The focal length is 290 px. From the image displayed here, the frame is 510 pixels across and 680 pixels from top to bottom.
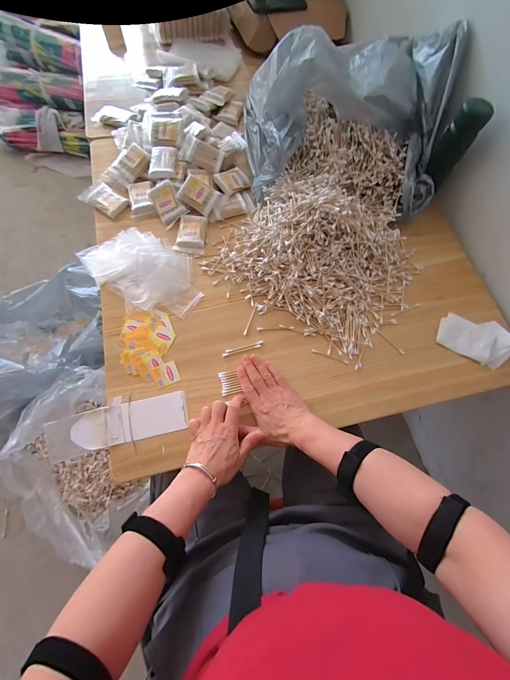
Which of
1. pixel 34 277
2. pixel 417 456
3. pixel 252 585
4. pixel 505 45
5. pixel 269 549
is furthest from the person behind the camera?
pixel 34 277

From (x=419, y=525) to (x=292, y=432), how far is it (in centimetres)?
18.3

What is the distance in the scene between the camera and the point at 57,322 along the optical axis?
3.229 ft

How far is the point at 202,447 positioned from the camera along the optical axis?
1.352 feet

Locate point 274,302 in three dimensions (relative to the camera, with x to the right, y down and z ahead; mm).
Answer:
(36, -69, 533)

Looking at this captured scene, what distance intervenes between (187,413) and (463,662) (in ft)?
1.276

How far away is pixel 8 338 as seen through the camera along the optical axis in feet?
3.060

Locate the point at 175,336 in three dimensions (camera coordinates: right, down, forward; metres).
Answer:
(-0.142, -0.007, 0.510)

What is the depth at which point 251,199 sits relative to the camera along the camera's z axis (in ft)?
2.011

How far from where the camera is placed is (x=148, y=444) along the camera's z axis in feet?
1.481

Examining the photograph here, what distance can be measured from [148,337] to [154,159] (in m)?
0.380

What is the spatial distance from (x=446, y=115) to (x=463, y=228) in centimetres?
22.5

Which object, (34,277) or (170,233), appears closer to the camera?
(170,233)

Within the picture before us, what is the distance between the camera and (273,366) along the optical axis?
489 mm

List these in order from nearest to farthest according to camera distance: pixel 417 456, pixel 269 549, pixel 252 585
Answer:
1. pixel 252 585
2. pixel 269 549
3. pixel 417 456

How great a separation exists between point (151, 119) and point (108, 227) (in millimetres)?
249

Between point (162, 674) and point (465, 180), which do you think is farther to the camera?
point (465, 180)

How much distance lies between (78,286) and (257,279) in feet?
2.108

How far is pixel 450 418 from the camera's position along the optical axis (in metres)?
0.703

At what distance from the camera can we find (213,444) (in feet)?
1.344

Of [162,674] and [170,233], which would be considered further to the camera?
[170,233]

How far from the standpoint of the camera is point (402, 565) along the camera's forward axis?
34.4 centimetres

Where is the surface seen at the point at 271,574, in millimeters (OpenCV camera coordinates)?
(17, 246, 301)
